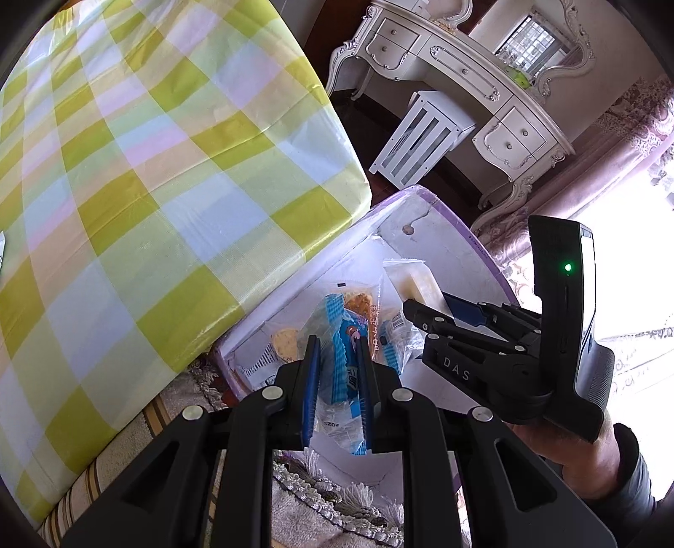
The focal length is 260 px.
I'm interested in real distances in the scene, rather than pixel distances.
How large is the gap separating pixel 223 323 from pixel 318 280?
0.645ft

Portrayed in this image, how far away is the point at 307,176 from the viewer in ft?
0.666

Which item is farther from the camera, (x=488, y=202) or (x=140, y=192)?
(x=488, y=202)

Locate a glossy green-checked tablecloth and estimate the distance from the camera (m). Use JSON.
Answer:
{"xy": [148, 169], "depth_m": 0.148}

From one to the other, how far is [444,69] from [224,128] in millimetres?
1165

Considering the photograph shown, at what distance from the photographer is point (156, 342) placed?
0.378 ft

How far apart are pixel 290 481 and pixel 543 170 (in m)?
1.337

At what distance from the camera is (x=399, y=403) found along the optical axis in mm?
72

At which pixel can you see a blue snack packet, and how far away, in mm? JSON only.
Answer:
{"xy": [343, 358], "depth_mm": 112}

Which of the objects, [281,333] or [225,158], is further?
[281,333]

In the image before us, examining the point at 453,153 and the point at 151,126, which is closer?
the point at 151,126

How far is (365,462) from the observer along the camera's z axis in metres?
0.255

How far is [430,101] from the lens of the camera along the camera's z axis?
31.45 inches

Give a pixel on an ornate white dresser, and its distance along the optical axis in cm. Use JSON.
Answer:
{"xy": [463, 84], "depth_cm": 80.2}

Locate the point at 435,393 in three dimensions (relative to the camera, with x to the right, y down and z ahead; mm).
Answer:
(136, 156, 318)

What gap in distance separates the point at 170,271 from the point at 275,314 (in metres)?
0.164

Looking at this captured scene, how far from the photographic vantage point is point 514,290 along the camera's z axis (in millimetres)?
1045

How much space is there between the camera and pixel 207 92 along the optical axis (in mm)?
181

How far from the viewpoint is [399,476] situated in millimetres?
255

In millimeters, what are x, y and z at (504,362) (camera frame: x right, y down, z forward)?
(89, 44, 114)
